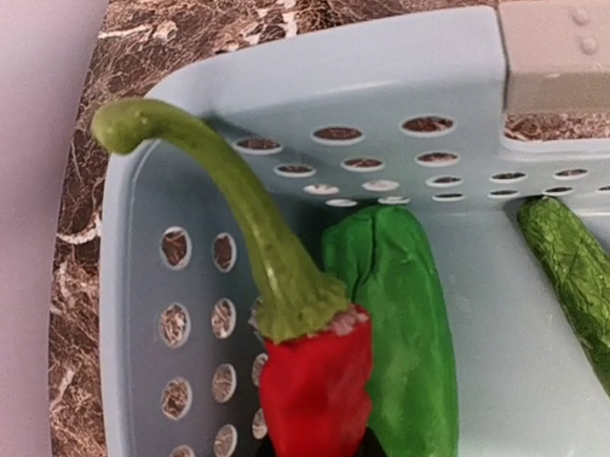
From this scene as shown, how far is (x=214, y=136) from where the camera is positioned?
2.39 inches

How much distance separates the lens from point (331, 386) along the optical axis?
0.219ft

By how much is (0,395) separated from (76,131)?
0.17m

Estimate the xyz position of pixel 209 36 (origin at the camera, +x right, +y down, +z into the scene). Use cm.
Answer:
(-4.3, -8.6, 17.1)

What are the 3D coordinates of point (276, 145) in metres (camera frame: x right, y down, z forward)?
(-0.005, -0.014, 0.071)

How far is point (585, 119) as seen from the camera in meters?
0.11

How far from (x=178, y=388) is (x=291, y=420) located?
0.083ft

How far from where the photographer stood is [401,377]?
0.315 feet

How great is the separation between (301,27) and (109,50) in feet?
0.40

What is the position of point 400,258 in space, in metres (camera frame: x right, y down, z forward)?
(0.024, 0.007, 0.101)

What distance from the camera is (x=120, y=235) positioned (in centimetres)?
6.4

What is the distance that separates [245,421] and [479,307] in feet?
0.24

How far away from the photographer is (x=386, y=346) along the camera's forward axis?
98 mm

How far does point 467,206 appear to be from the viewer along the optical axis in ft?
0.35

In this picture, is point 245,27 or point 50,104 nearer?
point 245,27

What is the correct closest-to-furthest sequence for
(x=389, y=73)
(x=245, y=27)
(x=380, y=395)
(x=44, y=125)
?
(x=389, y=73) → (x=380, y=395) → (x=245, y=27) → (x=44, y=125)

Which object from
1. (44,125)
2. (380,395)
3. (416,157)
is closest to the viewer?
(416,157)

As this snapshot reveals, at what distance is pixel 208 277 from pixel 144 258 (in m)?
0.02

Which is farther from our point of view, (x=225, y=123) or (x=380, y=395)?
(x=380, y=395)

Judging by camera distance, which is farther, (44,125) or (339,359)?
(44,125)

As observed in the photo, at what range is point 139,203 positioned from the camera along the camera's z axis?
66 mm

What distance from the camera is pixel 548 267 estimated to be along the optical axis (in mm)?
95

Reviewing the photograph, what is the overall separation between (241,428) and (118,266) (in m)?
0.05
